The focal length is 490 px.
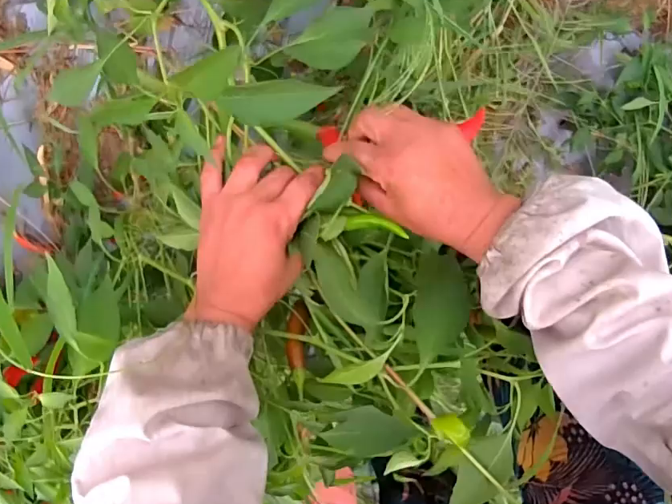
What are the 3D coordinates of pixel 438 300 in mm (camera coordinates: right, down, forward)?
(82, 39, 388)

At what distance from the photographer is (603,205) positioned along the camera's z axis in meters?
0.303

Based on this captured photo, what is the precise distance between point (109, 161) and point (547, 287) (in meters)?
0.695

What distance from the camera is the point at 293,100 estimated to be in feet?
0.972

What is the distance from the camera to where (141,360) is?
0.317 m

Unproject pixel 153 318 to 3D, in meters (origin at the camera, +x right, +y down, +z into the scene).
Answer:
(-0.188, 0.066, 0.481)

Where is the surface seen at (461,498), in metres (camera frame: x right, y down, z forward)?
(0.097, 0.192, 0.341)

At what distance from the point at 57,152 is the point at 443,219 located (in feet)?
2.068

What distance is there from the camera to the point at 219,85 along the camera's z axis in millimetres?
278

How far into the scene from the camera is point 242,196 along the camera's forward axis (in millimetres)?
370

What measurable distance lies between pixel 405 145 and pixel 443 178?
0.119ft

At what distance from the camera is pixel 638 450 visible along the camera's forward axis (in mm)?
268

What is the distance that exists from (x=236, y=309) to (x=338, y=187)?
0.397 feet

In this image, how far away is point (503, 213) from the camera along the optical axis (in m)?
0.346

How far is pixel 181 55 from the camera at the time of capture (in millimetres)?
664

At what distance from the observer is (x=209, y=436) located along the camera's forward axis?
302 millimetres
